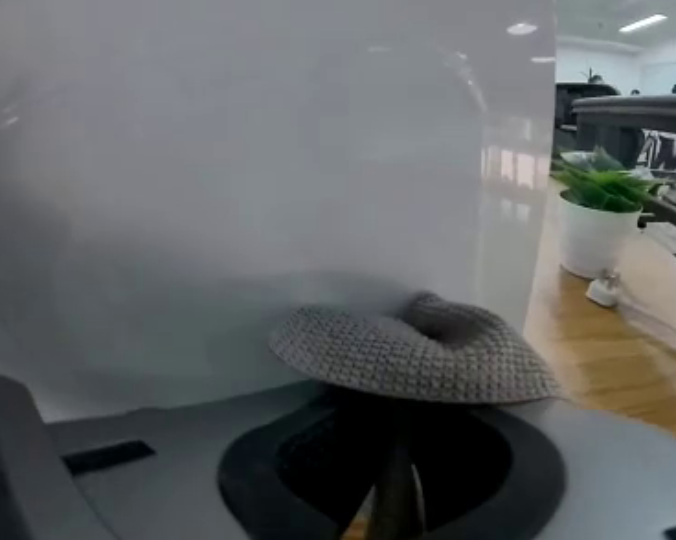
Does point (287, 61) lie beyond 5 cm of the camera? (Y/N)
Y.
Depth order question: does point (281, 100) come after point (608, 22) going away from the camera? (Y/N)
N.
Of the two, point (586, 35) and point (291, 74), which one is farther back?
Point (586, 35).
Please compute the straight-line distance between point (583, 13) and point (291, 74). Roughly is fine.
About 638 cm.
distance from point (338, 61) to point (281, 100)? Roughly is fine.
About 2 cm.
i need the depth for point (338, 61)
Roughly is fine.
About 6 cm.
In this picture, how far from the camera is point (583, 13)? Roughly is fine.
About 234 cm.
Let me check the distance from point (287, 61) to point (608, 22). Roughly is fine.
About 667 cm.
